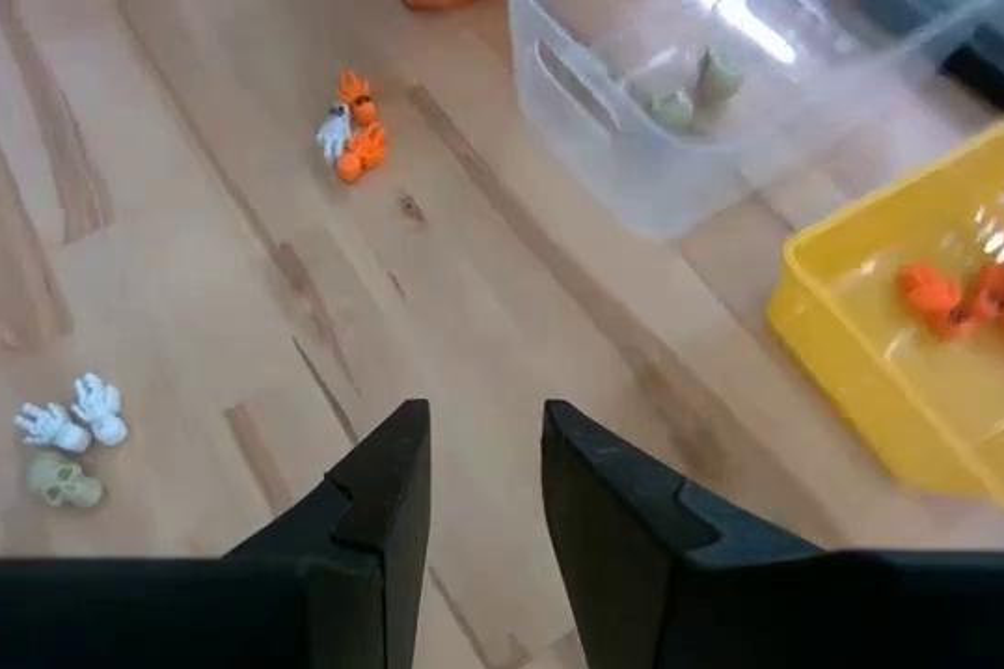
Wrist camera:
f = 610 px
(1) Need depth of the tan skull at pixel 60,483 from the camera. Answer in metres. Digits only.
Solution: 0.252
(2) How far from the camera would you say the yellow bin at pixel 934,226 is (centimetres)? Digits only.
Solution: 27.3
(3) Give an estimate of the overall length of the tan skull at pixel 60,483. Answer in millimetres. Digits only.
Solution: 30
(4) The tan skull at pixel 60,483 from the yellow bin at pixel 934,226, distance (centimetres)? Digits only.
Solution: 40.1
